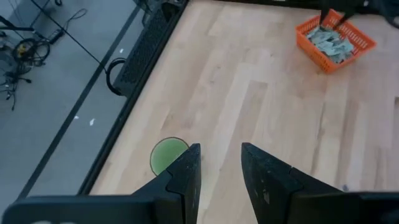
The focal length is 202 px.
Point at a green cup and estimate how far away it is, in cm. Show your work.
Location: (165, 154)
Edge pixels: (150, 166), (180, 138)
Size in pixels = sqrt((180 - 150)^2 + (166 - 138)^2) = 41 px
Physical size ≈ 8.2 cm
Distance = focal length * physical size / size in pixels = 202 * 8.2 / 41 = 40.4 cm
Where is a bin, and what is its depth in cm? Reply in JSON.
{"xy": [311, 52], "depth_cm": 52.3}
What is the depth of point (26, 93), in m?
1.98
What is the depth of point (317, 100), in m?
0.50
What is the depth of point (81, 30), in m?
2.19
